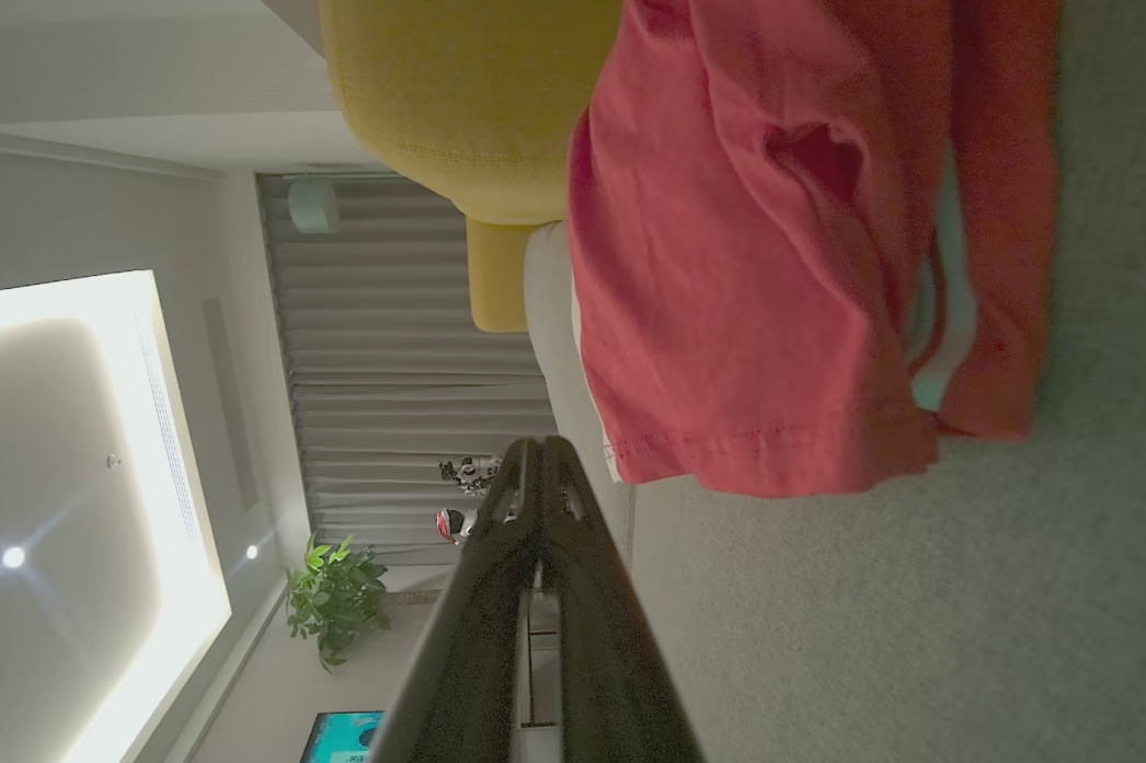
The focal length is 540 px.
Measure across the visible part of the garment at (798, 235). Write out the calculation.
Real size ~ 14.2 cm
Opposite edges: (570, 235), (1051, 235)
Size in pixels = 1051 - 570 = 481 px
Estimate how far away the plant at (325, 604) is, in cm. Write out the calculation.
Real size ~ 60.9 cm
Opposite edges: (289, 604), (380, 604)
Size in pixels = 380 - 289 = 91 px
Distance = focal length * real size / size in pixels = 540 * 60.9 / 91 = 361.4 cm
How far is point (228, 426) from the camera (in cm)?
377.4
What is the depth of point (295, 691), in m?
3.30
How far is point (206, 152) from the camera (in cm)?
262.6
